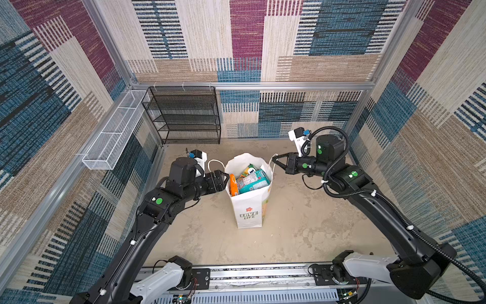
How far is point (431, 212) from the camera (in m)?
0.70
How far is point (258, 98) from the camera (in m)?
1.07
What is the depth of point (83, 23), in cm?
68.7
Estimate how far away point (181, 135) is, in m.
1.24
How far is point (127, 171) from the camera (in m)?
0.92
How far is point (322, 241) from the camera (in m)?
0.84
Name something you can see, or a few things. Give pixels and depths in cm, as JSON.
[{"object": "black wire shelf rack", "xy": [180, 115], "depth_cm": 112.4}]
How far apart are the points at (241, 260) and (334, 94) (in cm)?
96.0
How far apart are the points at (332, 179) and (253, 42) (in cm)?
67.3
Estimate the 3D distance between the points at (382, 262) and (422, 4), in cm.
93.4
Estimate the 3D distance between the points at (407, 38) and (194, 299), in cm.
132.8
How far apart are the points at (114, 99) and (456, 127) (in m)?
1.28
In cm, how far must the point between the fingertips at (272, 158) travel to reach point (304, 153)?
12.0
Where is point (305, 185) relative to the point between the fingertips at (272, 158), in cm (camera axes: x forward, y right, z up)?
-6.6, 9.6, -8.6
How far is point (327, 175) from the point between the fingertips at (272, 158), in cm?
21.2
